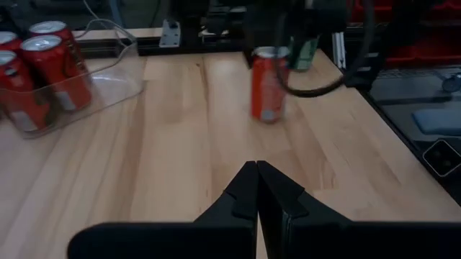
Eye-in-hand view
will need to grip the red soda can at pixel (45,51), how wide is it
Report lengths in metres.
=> 0.054
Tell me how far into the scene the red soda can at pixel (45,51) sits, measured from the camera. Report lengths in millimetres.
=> 365
